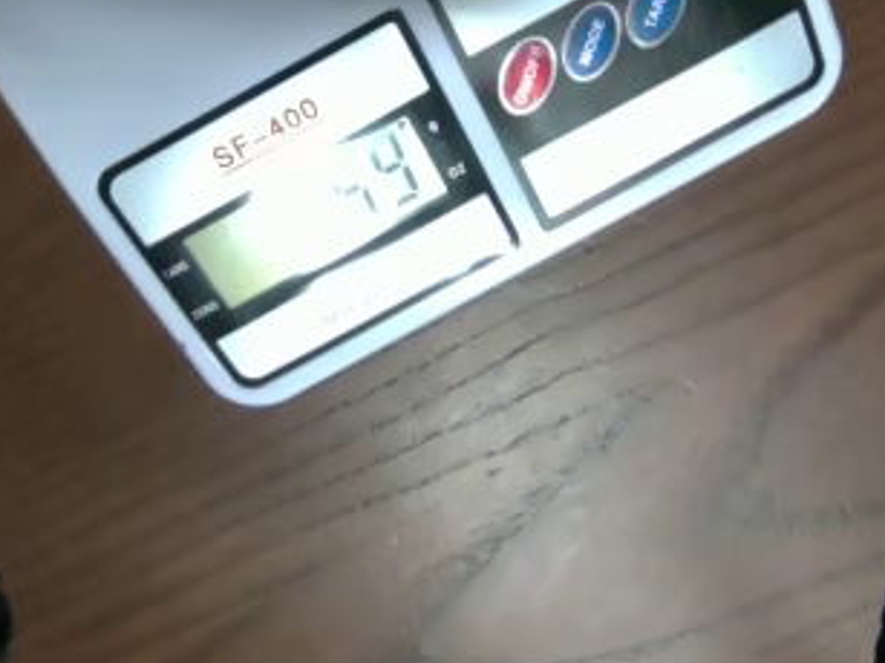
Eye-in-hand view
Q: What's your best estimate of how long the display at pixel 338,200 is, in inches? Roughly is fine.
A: 2 inches
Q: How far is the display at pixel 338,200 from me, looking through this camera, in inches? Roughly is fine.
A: 7 inches
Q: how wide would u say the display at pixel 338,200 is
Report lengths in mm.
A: 21 millimeters
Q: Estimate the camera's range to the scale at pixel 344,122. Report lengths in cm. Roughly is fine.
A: 18 centimeters
